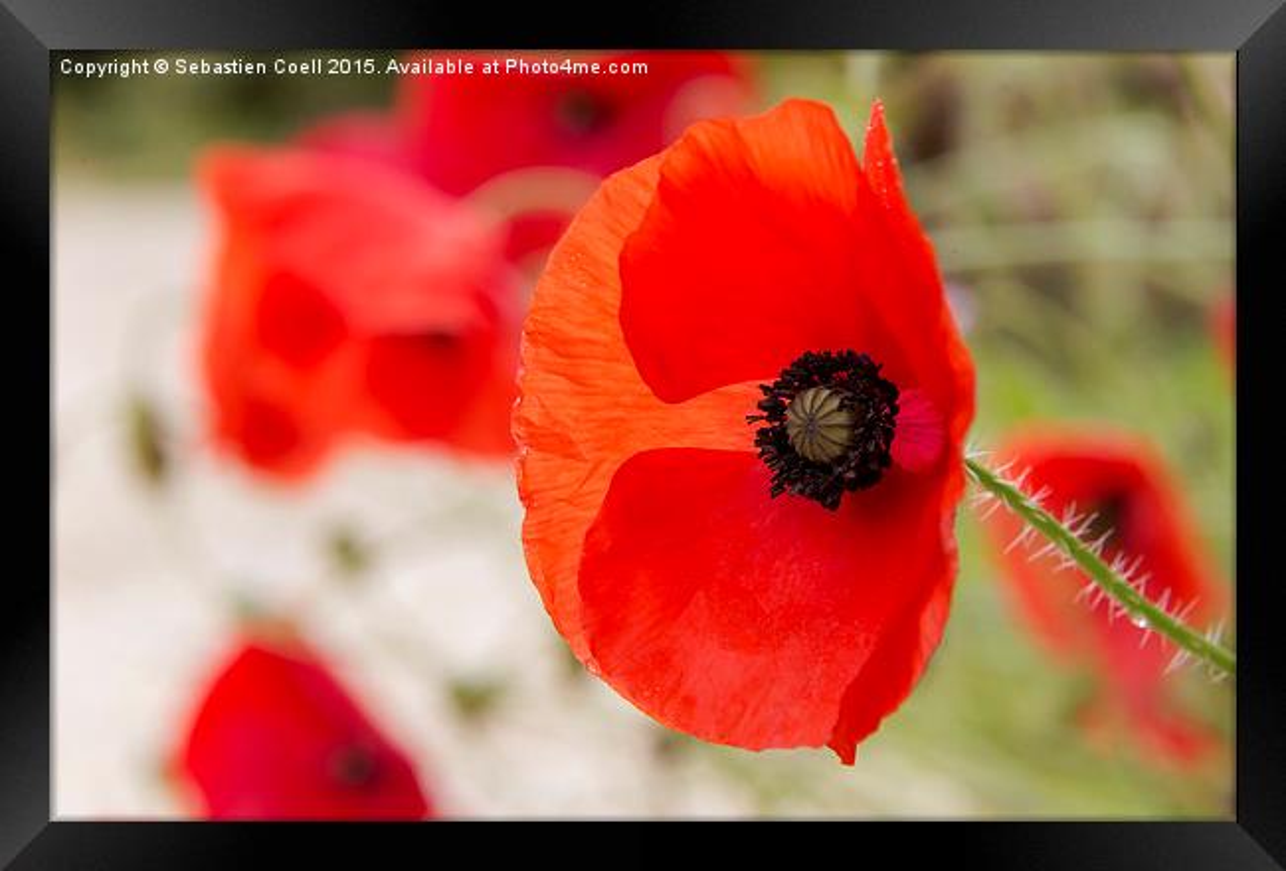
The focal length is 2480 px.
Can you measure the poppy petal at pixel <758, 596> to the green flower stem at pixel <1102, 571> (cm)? Roughly 3.7 cm in a straight line.
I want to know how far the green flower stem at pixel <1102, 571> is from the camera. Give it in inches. It's roughly 10.3 in from the lens.
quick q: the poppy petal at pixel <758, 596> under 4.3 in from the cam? nope
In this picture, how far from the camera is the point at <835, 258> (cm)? Around 27.7 cm.
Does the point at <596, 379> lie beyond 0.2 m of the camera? yep
